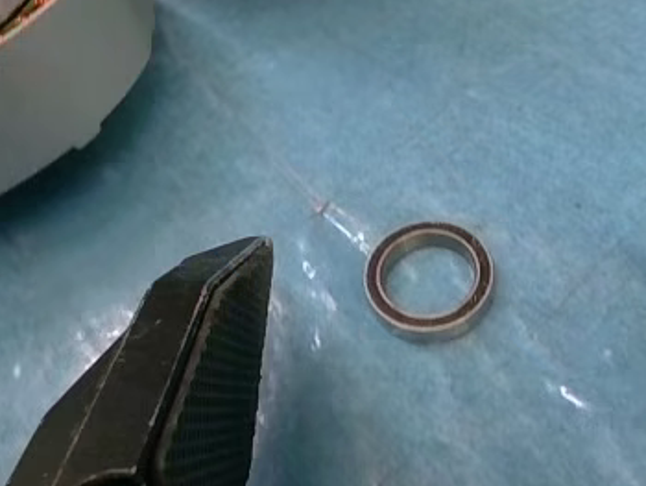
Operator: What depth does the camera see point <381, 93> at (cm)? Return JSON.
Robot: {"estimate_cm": 14.4}
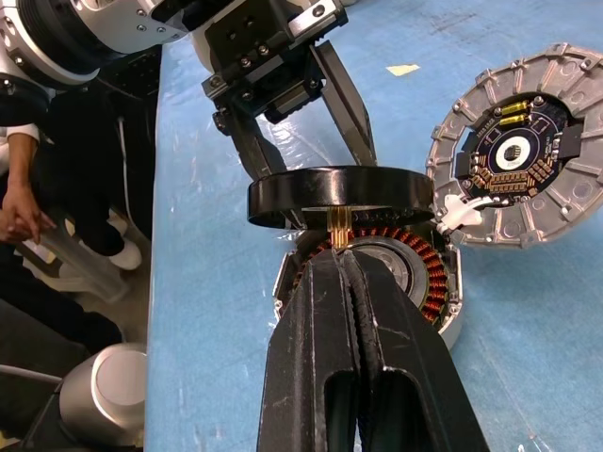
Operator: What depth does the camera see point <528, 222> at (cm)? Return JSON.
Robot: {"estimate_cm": 15.1}
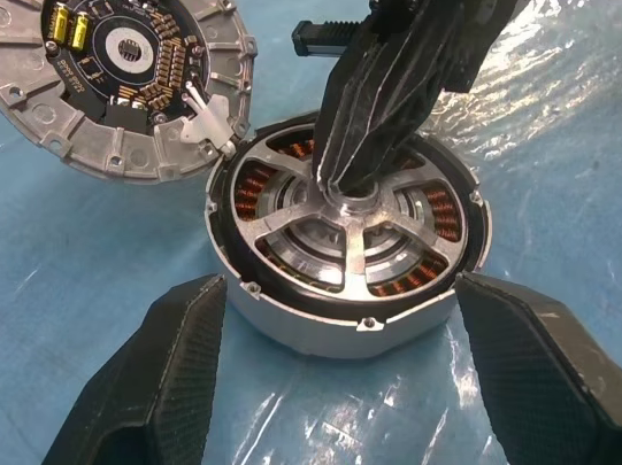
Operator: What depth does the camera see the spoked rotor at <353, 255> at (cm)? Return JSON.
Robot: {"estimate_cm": 13.9}
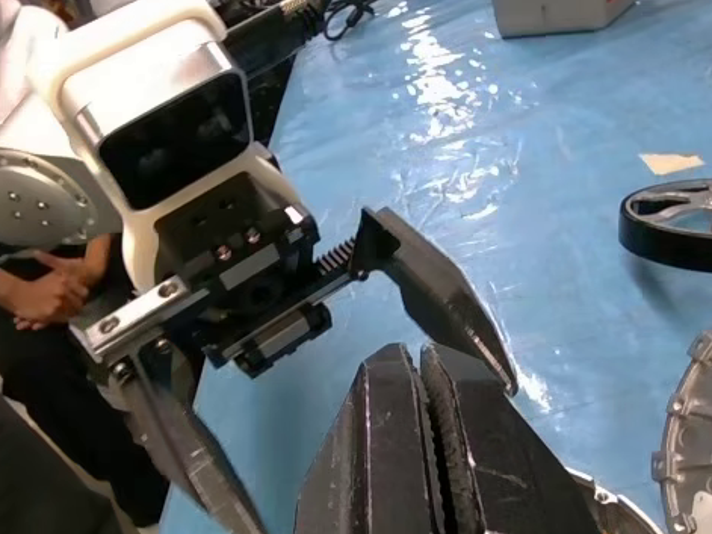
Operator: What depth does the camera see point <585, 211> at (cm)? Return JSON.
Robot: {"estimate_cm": 33.4}
